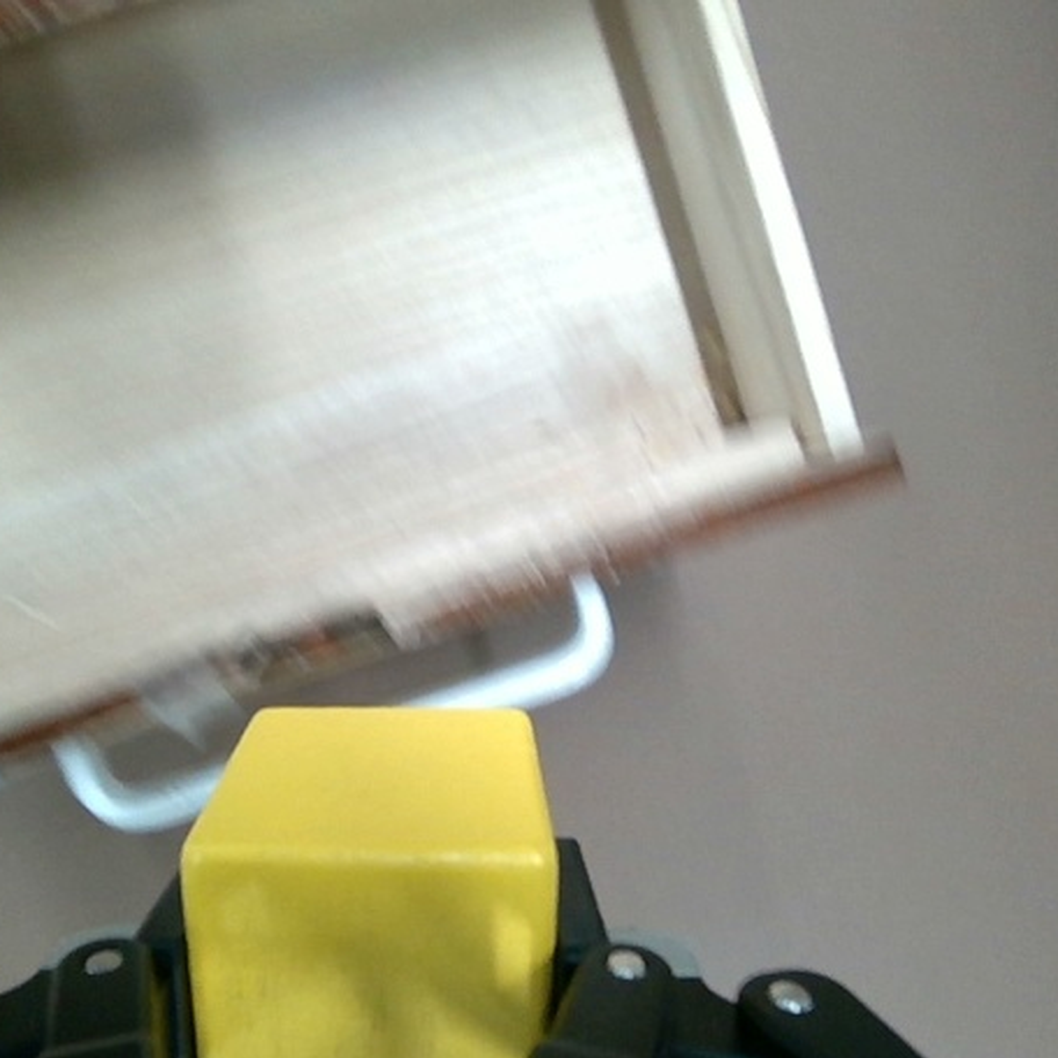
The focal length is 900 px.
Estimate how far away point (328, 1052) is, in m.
0.121
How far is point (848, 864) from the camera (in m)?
0.418
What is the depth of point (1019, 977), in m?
0.421
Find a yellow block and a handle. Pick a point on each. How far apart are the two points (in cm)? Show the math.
Yellow block: at (367, 868), depth ≈ 11.5 cm
Handle: at (151, 806), depth ≈ 26.1 cm
Offset across the image ≈ 8.4 cm
Depth offset = 26.1 - 11.5 = 14.6 cm
Total distance = sqrt(offset across the image^2 + depth offset^2) = sqrt(8.4^2 + 14.6^2) = 16.8 cm
